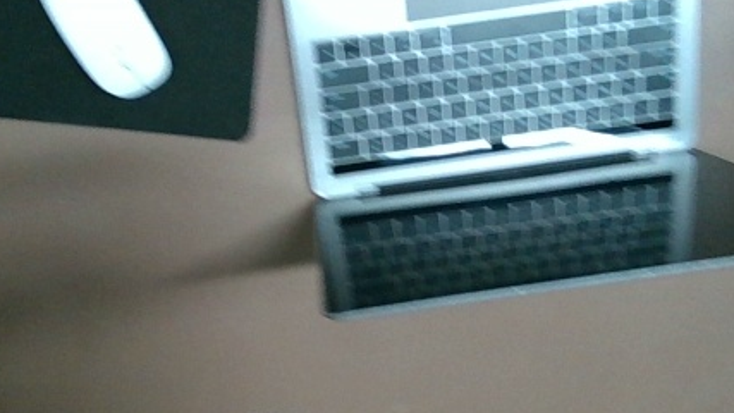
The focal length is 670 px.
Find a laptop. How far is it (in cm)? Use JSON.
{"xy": [492, 36], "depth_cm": 49.6}
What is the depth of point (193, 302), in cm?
55.2
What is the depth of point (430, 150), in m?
0.519
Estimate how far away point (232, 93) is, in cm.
50.6
